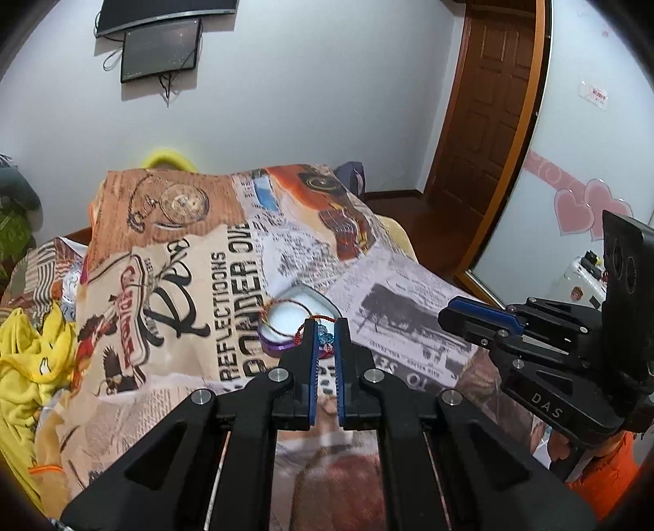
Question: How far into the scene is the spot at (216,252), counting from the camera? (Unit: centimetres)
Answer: 37.4 centimetres.

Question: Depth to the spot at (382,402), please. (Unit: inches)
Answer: 2.7 inches.

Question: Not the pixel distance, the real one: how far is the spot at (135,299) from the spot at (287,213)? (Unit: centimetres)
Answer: 42.1 centimetres.

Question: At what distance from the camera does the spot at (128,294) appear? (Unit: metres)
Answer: 0.307 metres.

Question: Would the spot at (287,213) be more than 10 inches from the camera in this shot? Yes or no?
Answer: Yes.

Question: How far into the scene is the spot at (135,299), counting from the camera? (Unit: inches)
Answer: 11.8 inches.

